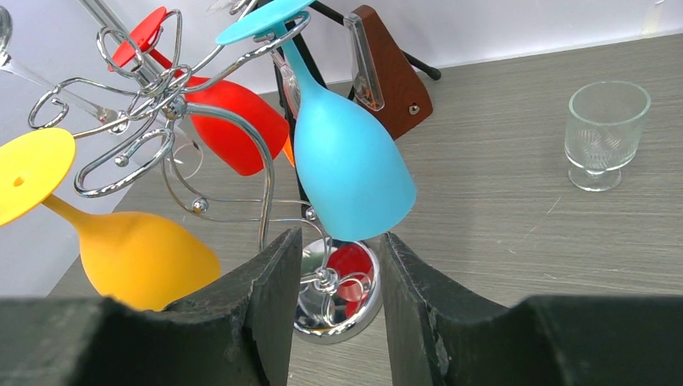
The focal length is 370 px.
Question: Checking: how far is the spot at (542, 266) from my camera right now? Measure in inches.
Answer: 15.8

Question: Checking: how far is the spot at (360, 122) from my camera right now? Measure in inches.
Answer: 10.1

Question: Checking: how far is the spot at (1, 196) from my camera right now? Measure in inches.
Answer: 8.1

